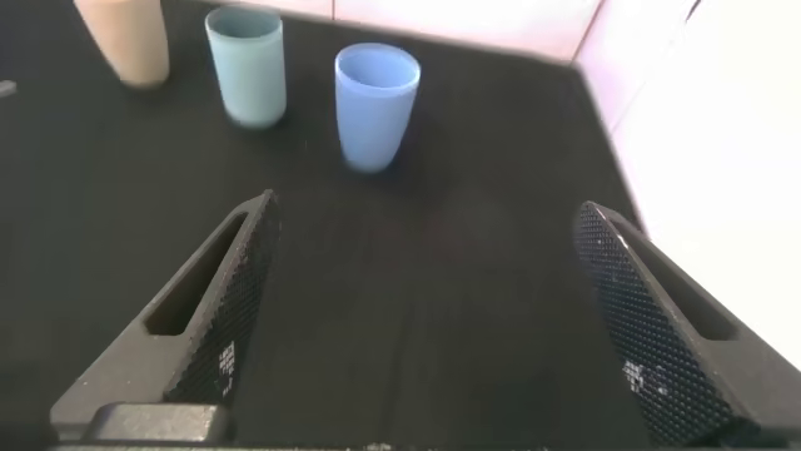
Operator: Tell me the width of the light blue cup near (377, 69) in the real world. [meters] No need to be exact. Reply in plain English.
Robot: The real-world width of the light blue cup near (377, 69) is close to 0.07 metres.
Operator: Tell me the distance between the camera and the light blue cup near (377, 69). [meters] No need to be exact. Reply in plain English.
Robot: In camera coordinates, the light blue cup near (377, 69) has a depth of 0.40 metres.
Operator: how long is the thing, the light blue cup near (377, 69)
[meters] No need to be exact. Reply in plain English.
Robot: Lengthwise, the light blue cup near (377, 69) comes in at around 0.12 metres.
